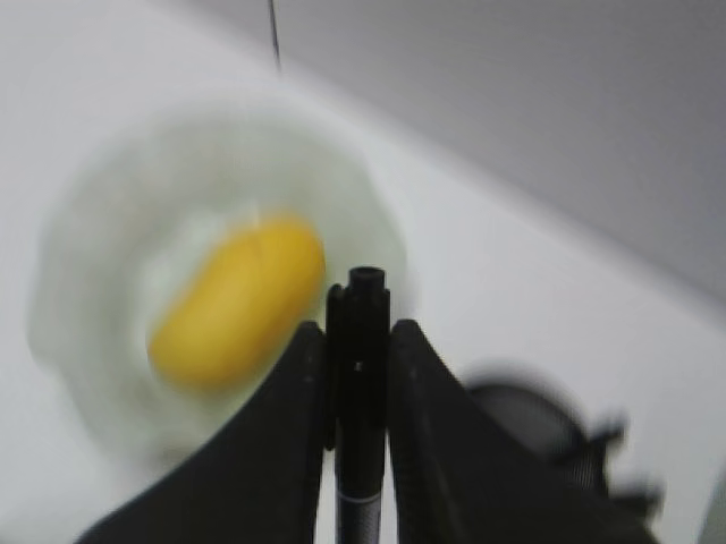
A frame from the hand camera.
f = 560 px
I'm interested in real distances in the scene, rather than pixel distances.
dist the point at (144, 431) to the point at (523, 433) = 236 mm
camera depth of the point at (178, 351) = 337 mm
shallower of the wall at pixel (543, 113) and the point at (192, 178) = the wall at pixel (543, 113)
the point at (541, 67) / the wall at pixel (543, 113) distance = 31 mm
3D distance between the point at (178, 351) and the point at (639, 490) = 297 mm
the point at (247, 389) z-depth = 349 mm
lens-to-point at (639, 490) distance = 350 mm
